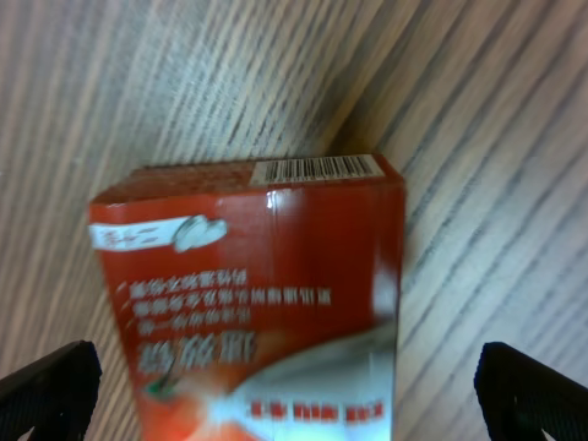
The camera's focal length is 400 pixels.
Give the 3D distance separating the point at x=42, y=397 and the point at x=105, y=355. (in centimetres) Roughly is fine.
roughly 7 centimetres
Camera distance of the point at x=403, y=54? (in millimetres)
roughly 105 millimetres
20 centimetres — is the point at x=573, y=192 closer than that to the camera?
yes
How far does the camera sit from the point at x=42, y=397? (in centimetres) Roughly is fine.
roughly 7 centimetres
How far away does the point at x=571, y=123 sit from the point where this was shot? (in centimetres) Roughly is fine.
roughly 11 centimetres
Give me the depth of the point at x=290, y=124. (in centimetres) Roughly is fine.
roughly 11 centimetres
